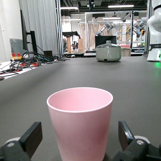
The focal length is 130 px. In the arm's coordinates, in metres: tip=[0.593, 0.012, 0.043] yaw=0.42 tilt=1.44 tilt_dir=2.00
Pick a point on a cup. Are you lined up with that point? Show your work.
Cup: pixel (80, 121)
Spot straight below the gripper: (82, 155)
Gap right in the picture ~ 0.003 m
Gap up in the picture ~ -0.037 m (as if seen from straight overhead; perspective puts the point's pixel above the landing spot)
Picture right, in the arm's axes = (cos(yaw), sin(yaw)) = (cos(0.42), sin(0.42)) = (0.913, 0.408)
Picture up, in the arm's axes = (-sin(yaw), cos(yaw)) = (-0.408, 0.913)
Move = gap right * picture right + gap up * picture up = 0.003 * (0.913, 0.408) + (-0.037) * (-0.408, 0.913) = (0.018, -0.033) m
Target = tip + move = (0.593, 0.012) + (0.018, -0.033) = (0.611, -0.021) m
Length of the move = sqrt(0.018**2 + (-0.033)**2) = 0.038 m
Lined up (within 0.02 m)? 0.038 >= 0.02, so no
